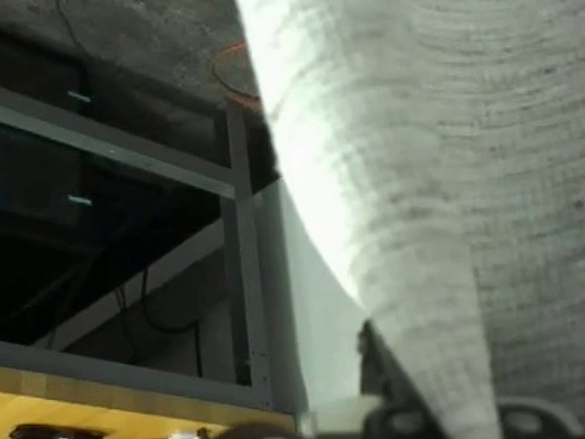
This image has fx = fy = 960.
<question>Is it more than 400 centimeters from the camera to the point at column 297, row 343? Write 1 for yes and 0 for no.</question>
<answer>0</answer>
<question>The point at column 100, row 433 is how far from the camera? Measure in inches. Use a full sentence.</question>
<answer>Measured from the camera, the point at column 100, row 433 is 72.5 inches away.</answer>
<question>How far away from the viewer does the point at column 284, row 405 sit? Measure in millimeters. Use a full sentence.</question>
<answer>The point at column 284, row 405 has a depth from the camera of 2037 millimeters.</answer>
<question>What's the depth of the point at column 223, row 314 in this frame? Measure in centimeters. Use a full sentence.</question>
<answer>The distance from the camera to the point at column 223, row 314 is 219.8 centimeters.</answer>
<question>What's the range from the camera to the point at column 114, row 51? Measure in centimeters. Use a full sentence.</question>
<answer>The z-distance from the camera to the point at column 114, row 51 is 207.5 centimeters.</answer>
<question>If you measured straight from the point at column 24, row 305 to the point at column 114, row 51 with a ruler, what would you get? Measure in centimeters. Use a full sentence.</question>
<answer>In the real scene, the point at column 24, row 305 and the point at column 114, row 51 are separated by 64.5 centimeters, point to point.</answer>
